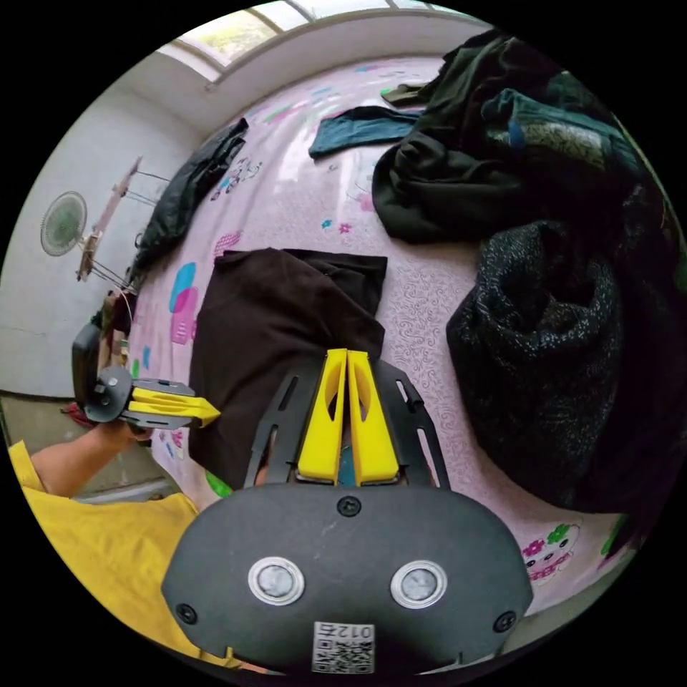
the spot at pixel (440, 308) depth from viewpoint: 0.218 meters
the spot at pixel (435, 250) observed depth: 0.225 meters
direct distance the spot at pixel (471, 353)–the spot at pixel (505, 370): 0.044 meters
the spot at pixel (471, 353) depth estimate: 0.160 meters
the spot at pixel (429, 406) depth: 0.212 meters
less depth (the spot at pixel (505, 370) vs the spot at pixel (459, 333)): the spot at pixel (505, 370)
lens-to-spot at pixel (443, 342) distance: 0.214 meters
